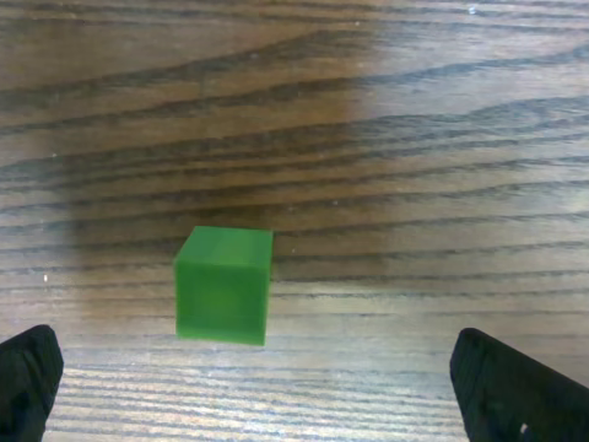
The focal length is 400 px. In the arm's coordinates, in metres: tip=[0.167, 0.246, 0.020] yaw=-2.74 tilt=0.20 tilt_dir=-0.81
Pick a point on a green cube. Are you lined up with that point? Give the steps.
Green cube: pixel (223, 285)
Spot straight below the gripper: (261, 323)
Error right in the image ~ -0.011 m
Error up in the image ~ 0.011 m
Image right, in the arm's axes = (cos(yaw), sin(yaw)) = (cos(-2.74), sin(-2.74)) = (-0.920, -0.391)
Image up, in the arm's axes = (-sin(yaw), cos(yaw)) = (0.391, -0.920)
Move = error right * image right + error up * image up = -0.011 * (-0.920, -0.391) + 0.011 * (0.391, -0.920) = (0.014, -0.006) m
New position = tip + move = (0.167, 0.246) + (0.014, -0.006) = (0.181, 0.240) m
Distance to move = sqrt(0.014**2 + (-0.006)**2) = 0.015 m
Lined up (within 0.02 m)? 0.015 < 0.02, so yes
